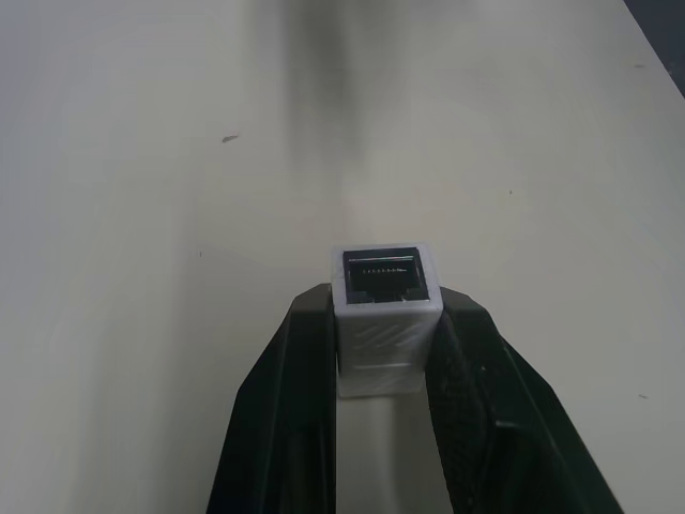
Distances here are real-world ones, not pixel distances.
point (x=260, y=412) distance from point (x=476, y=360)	3.4 cm
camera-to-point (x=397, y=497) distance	8.8 cm
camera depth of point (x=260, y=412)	6.2 cm
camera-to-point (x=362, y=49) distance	17.2 cm
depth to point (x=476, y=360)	6.6 cm
